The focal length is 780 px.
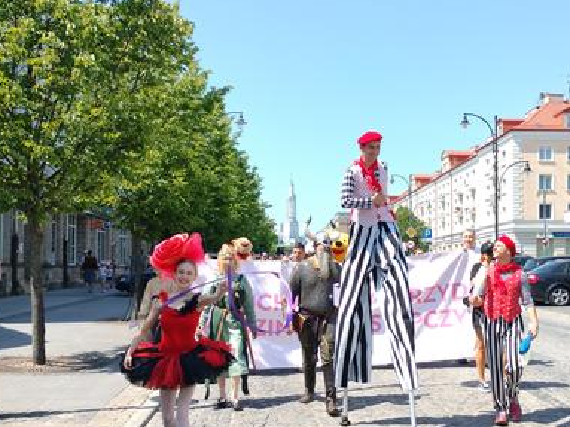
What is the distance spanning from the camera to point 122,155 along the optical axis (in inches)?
442

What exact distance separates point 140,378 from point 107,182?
6597mm

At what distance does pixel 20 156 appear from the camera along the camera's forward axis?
10769 mm

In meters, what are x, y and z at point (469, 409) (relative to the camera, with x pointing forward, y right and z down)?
(7.58, 1.84, 1.96)

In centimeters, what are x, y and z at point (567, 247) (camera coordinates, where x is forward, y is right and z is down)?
(6534, 2435, 293)

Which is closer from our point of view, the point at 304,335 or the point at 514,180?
the point at 304,335

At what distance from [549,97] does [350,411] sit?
229ft

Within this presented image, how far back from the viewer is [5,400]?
27.7 ft

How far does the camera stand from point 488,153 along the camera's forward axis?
73910mm

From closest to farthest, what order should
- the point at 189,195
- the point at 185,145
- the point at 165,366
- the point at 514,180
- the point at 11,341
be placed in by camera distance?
the point at 165,366, the point at 11,341, the point at 185,145, the point at 189,195, the point at 514,180

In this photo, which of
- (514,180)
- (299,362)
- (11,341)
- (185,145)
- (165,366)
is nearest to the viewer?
(165,366)

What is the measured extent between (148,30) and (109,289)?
28267mm

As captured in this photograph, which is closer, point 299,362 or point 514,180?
point 299,362

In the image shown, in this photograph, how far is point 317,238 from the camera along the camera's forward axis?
7.75 metres

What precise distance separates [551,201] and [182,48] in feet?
192

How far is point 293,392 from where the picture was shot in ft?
29.7

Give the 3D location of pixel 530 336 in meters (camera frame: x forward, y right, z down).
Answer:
(6.84, 2.21, 1.11)

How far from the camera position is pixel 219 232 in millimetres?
34824

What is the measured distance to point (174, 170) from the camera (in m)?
20.6

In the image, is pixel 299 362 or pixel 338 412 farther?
pixel 299 362

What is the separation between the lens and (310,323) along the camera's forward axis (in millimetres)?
8187

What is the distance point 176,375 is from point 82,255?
135 feet

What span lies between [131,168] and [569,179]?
6006 cm
